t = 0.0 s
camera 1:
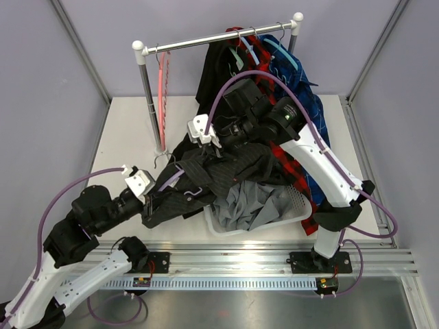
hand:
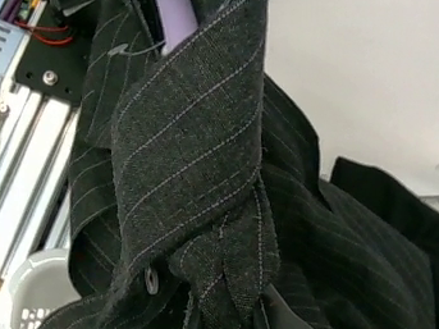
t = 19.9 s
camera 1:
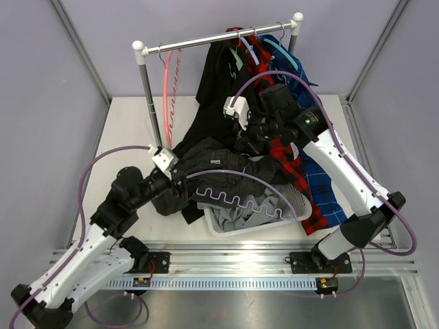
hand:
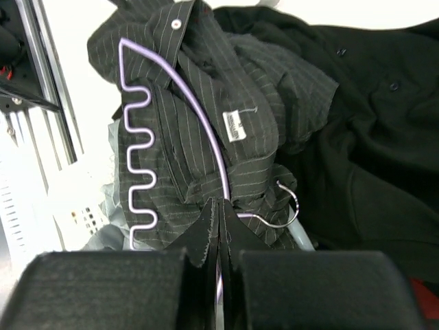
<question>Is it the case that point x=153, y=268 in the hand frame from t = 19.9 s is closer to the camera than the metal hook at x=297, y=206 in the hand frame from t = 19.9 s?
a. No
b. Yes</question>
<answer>b.</answer>
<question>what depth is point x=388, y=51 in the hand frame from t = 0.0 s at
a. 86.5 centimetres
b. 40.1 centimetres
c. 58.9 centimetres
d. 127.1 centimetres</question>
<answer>c.</answer>
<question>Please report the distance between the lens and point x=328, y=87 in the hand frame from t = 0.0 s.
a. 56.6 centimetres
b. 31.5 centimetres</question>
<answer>a.</answer>
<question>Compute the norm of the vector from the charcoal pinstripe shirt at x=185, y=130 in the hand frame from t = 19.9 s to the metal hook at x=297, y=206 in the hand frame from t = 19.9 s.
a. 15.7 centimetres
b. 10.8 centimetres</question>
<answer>a.</answer>
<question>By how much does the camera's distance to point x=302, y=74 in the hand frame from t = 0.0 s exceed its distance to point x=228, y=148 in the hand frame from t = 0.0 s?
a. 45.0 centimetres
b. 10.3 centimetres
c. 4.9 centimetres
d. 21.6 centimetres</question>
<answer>a.</answer>
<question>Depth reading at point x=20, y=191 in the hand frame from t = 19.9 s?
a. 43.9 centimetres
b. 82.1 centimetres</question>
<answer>a.</answer>
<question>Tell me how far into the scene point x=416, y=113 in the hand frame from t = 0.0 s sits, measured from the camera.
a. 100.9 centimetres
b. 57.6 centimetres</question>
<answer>b.</answer>
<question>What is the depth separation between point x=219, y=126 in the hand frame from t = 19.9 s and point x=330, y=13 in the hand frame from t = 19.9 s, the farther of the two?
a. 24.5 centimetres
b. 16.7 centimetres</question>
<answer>b.</answer>
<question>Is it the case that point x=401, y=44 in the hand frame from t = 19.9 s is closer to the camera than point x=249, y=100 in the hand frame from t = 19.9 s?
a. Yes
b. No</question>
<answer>b.</answer>
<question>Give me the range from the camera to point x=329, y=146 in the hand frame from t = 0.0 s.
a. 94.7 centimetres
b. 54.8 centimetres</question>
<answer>b.</answer>
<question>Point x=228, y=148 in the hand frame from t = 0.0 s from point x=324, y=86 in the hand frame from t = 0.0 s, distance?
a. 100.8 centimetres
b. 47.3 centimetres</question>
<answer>b.</answer>
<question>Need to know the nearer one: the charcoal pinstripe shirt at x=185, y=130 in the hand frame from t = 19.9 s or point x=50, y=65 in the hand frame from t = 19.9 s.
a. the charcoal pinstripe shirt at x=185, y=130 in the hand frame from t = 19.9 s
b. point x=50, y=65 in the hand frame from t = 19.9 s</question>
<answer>a.</answer>
